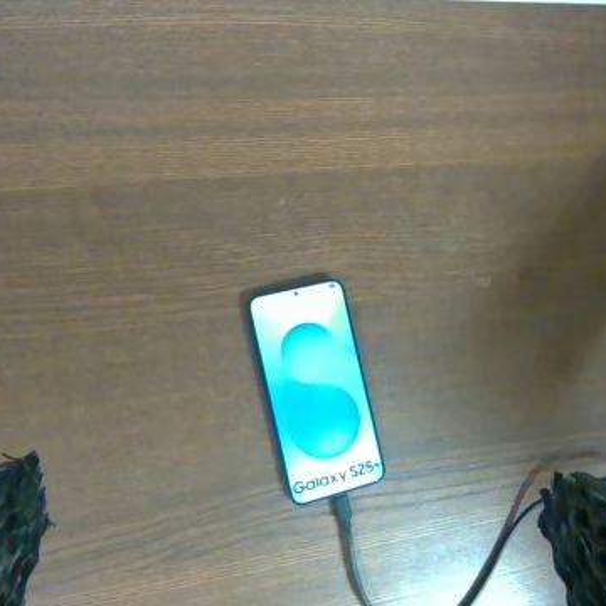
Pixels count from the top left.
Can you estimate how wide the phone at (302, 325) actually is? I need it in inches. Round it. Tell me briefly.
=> A grasp on the phone at (302, 325) requires a jaw opening of about 3in.
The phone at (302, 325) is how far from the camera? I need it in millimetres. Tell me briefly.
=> Measured from the camera, the phone at (302, 325) is 412mm away.
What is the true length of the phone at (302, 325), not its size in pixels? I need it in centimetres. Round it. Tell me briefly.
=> Measured along its longest side, the phone at (302, 325) is about 16cm.
